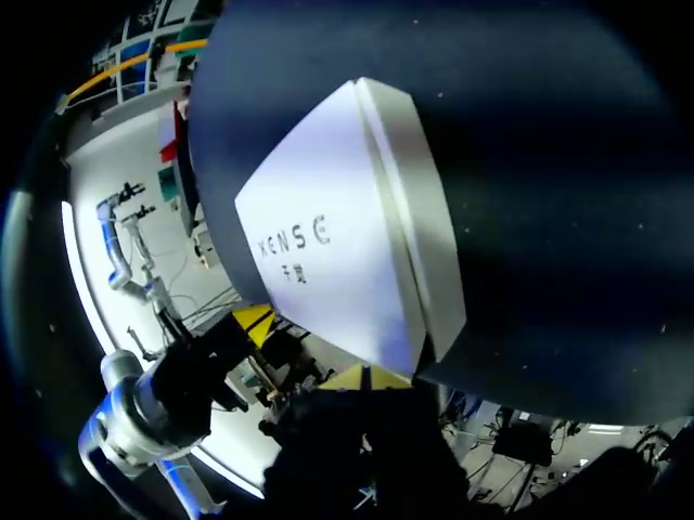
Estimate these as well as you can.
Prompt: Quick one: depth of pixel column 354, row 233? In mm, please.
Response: around 99mm

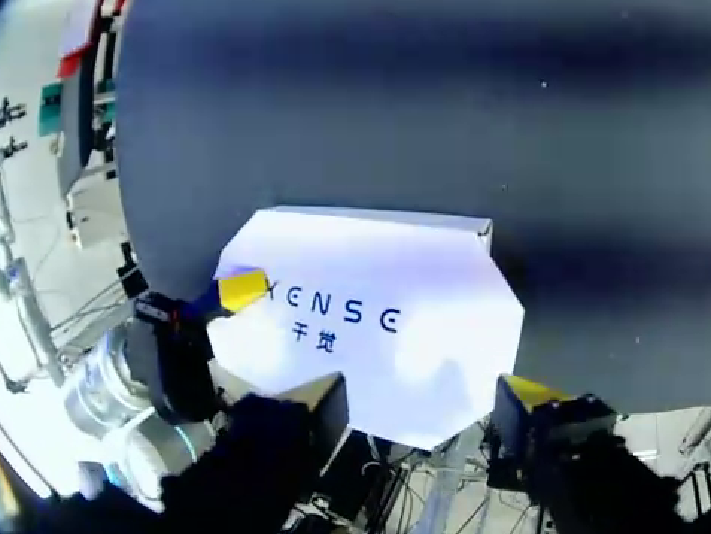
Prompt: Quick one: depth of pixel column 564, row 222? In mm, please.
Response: around 183mm

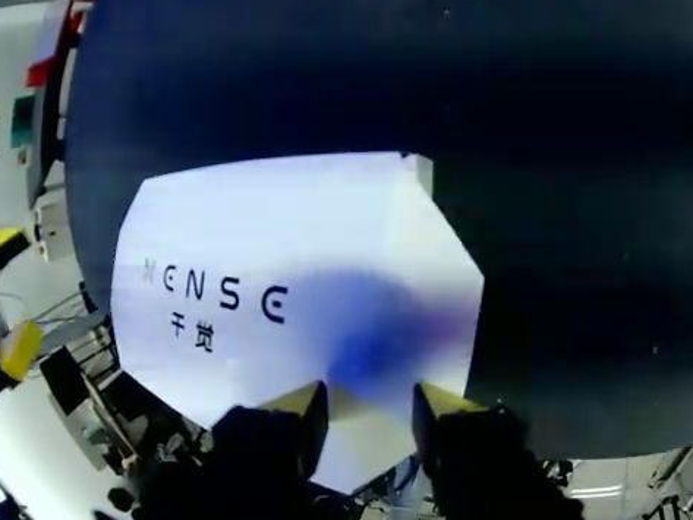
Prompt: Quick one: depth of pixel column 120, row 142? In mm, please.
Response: around 272mm

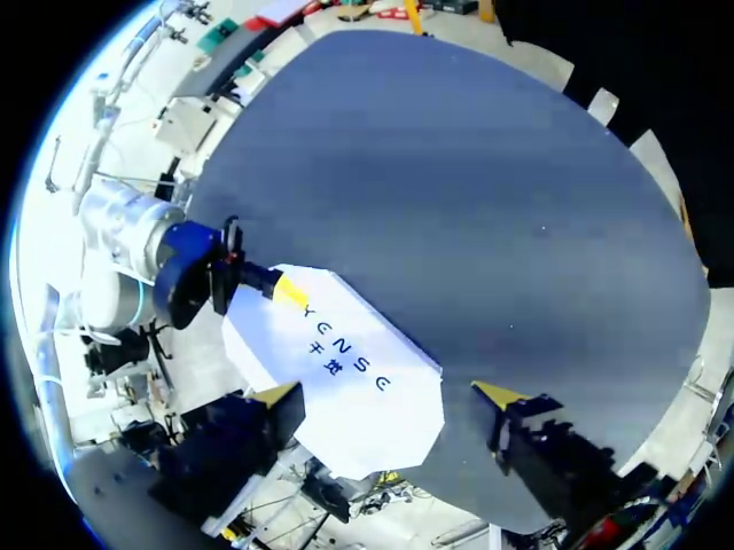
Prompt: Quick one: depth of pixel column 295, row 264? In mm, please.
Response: around 355mm

